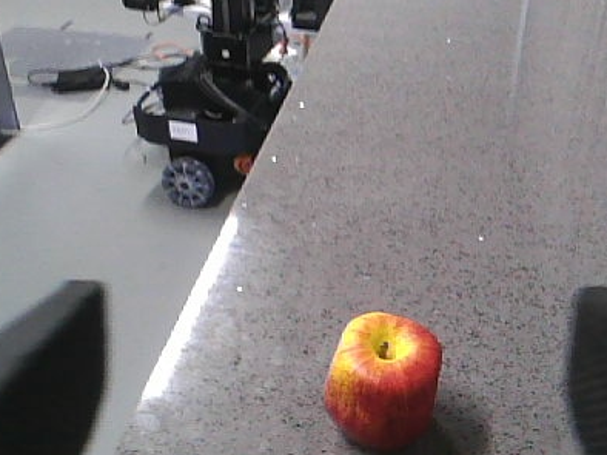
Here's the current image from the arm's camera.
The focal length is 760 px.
- Judging by the image, how wide do you think the apple located at (382, 380) is? Answer in m.
- 0.062 m
- What's the camera's distance to the apple located at (382, 380)? Answer in m.
- 0.421 m
